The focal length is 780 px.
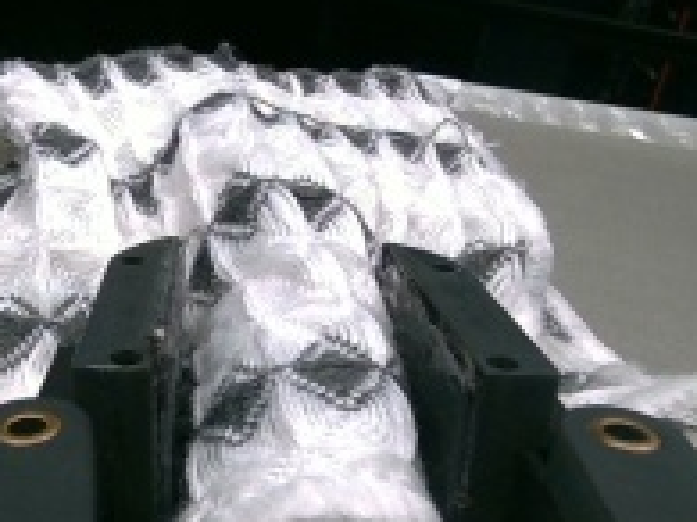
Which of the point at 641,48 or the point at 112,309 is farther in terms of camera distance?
the point at 641,48

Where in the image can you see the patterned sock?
(248, 230)

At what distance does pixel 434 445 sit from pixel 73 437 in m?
0.040

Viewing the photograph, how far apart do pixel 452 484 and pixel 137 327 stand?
37mm

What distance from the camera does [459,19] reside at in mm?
1469

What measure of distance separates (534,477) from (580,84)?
1809 millimetres

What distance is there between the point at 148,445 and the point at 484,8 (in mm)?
1368

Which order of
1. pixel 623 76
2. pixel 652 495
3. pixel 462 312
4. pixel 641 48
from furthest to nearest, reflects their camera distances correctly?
pixel 623 76, pixel 641 48, pixel 462 312, pixel 652 495

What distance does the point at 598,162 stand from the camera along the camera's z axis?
287 millimetres

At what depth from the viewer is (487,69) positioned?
1.525 m

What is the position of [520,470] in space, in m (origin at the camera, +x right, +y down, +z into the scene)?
(0.017, 0.021, 0.081)

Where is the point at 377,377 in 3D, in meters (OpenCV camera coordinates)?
(0.003, 0.013, 0.088)

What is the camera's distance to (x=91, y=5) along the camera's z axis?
1.171 meters

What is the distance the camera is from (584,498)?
0.227ft

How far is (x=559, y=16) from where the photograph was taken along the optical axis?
4.124ft

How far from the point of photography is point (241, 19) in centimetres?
146.7

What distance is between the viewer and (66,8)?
1136 mm

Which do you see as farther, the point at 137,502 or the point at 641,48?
the point at 641,48
